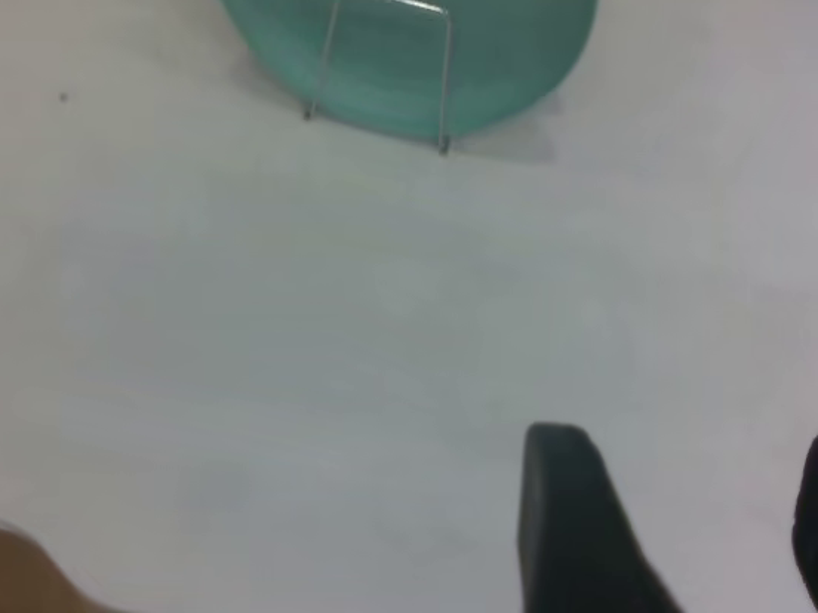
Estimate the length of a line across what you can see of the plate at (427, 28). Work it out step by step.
True size: about 20.3 cm
Opposite edges: (236, 28), (592, 28)
Size in pixels = 592 - 236 = 356 px
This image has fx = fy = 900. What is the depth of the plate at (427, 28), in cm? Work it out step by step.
Depth = focal length * true size / size in pixels = 900 * 20.3 / 356 = 51.3 cm
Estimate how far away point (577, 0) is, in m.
0.474
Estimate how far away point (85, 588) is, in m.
0.402
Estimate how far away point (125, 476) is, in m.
0.428
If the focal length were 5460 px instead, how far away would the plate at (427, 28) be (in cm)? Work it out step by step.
Depth = focal length * true size / size in pixels = 5460 * 20.3 / 356 = 311.3 cm
